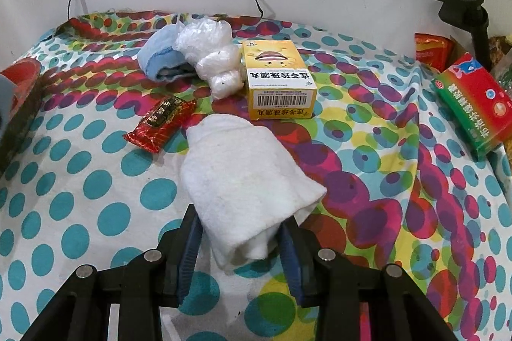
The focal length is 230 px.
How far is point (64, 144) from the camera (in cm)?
17.3
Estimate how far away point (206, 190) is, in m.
0.100
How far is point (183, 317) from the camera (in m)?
0.094
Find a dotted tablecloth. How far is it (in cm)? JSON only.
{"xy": [85, 197], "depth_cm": 14.0}
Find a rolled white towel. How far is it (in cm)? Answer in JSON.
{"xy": [241, 182], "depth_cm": 9.6}
